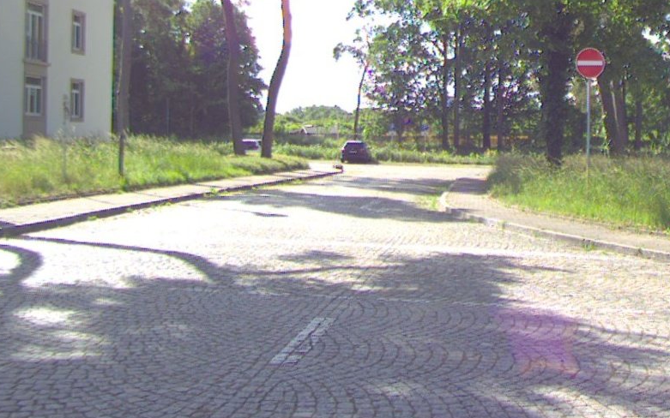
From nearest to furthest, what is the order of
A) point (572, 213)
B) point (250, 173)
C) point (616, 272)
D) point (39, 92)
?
point (616, 272) → point (572, 213) → point (250, 173) → point (39, 92)

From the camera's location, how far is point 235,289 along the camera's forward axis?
8.22 meters

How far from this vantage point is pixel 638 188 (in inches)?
590

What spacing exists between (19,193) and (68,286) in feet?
33.0

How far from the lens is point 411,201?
778 inches

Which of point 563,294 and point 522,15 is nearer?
point 563,294

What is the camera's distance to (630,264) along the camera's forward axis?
10336mm

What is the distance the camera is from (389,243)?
11637 millimetres

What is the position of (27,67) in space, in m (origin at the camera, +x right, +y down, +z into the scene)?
(-14.76, -6.68, 42.75)

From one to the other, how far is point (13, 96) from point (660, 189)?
34595mm

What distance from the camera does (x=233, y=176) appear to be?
27.3 meters

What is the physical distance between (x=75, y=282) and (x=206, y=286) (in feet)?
4.24

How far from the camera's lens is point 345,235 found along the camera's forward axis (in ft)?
40.9

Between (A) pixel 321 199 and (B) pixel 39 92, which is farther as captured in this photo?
(B) pixel 39 92

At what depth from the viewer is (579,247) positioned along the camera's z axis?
12008mm

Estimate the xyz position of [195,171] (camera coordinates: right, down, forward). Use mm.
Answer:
(-4293, -1146, 27038)

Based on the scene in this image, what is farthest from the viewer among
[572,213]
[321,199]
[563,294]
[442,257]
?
[321,199]

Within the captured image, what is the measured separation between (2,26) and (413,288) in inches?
1453

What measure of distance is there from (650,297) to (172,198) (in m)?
13.1

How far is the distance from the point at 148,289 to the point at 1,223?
22.2 feet

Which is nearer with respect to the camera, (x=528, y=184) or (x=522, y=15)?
(x=528, y=184)

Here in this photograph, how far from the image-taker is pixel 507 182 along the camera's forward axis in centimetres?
2089

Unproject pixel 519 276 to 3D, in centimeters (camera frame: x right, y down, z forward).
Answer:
(204, 72, 923)
